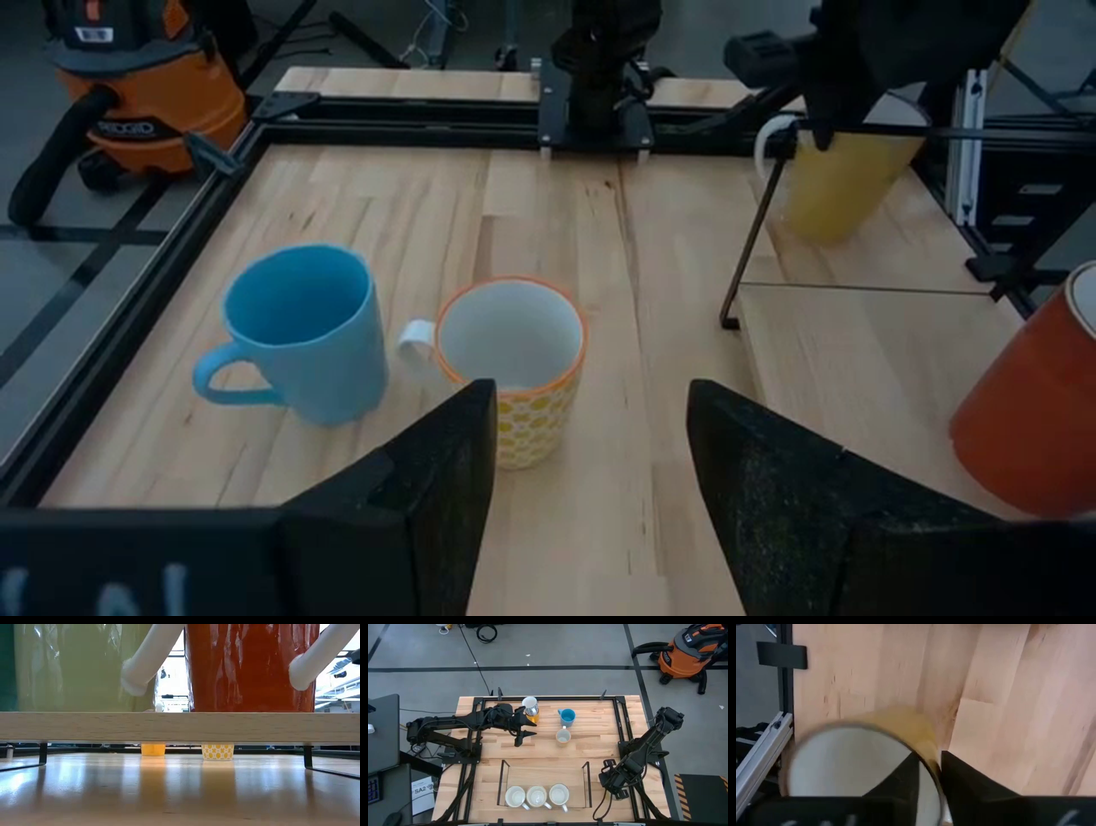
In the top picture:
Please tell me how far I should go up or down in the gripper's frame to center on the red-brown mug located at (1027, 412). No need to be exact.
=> down 9 centimeters
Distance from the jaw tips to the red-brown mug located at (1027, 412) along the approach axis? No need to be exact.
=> 16 centimeters
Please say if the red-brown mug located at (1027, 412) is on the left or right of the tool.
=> right
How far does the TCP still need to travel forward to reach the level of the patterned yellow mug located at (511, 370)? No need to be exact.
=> 21 centimeters
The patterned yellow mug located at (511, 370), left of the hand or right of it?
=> left
